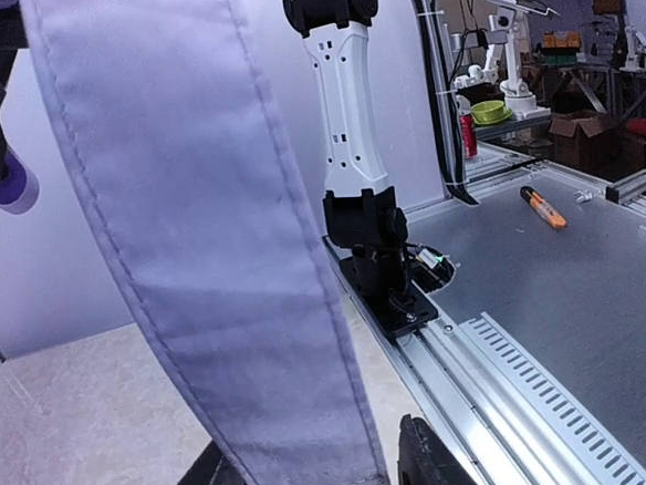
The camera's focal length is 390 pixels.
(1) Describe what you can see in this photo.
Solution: A long strip of pale lavender fabric with stitched edges hangs in the foreground, its lower end between dark gripper fingers. Behind it, a white and black robot arm is mounted on a metal rail beside a grey work surface with an orange cutter on it. In the background there are more white robot arms, a green bowl, a red can and a cluttered workshop area.
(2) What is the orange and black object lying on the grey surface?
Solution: A utility knife.
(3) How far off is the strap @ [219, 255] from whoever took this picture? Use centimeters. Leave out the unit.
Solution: 6
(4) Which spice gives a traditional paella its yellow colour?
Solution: Saffron.
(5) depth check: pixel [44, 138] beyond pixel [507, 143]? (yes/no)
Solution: No
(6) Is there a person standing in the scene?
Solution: No, nobody is visible.
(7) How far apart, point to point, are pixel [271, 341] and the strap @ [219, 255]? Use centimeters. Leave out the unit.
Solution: 2
